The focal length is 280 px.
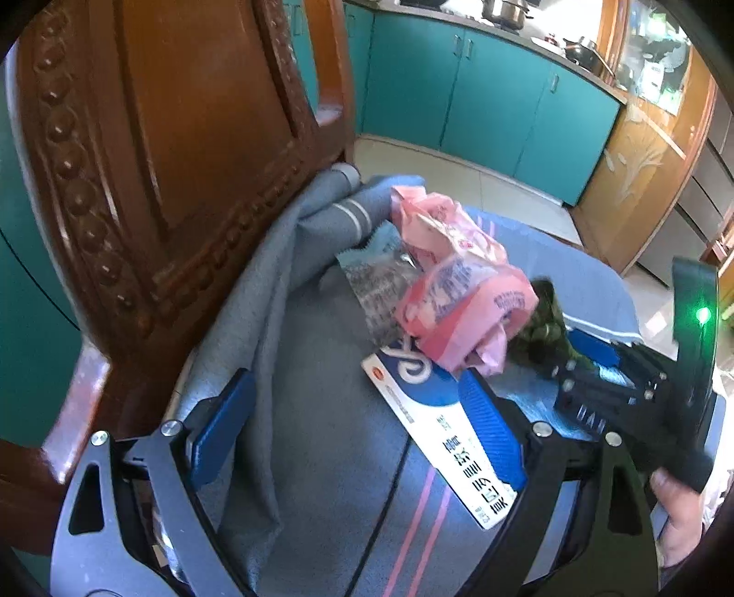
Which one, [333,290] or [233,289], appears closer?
[233,289]

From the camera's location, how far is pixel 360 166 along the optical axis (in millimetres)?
1166

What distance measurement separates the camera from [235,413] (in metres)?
0.087

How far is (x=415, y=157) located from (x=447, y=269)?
1.322 meters

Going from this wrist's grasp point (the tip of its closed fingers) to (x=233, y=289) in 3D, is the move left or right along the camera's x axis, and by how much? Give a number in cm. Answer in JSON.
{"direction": "left", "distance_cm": 5.9}

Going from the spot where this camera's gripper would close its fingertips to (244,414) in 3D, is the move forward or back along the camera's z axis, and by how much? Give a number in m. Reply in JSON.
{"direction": "back", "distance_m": 0.037}

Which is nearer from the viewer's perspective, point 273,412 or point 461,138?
point 273,412

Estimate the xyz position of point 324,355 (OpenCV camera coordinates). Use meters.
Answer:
(-0.021, 0.041, 0.193)

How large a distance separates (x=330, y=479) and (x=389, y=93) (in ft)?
4.851

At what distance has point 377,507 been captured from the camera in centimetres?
13.1

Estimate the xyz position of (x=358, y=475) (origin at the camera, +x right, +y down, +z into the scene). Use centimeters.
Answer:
(0.2, 10.6, 14.3)

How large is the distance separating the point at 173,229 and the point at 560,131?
154.9 cm

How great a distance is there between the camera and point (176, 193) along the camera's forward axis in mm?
95

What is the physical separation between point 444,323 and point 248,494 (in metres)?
0.144

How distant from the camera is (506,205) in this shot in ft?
3.664

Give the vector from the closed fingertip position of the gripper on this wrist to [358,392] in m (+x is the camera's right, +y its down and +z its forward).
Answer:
(0.003, 0.028, 0.047)

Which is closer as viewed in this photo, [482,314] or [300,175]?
[482,314]

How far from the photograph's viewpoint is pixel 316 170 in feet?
0.686

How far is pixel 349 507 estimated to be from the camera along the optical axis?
132 mm

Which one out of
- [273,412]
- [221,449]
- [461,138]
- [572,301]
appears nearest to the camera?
[221,449]

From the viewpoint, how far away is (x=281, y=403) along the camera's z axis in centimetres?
16.8

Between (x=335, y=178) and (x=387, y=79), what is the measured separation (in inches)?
50.64

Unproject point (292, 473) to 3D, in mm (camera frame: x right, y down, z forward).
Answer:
(-37, 105, 141)

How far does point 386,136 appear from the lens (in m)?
1.310

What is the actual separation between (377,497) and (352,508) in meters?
0.016

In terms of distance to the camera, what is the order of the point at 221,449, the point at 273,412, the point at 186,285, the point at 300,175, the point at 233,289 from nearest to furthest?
1. the point at 221,449
2. the point at 186,285
3. the point at 233,289
4. the point at 273,412
5. the point at 300,175

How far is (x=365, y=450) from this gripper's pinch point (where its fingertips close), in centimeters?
6.3
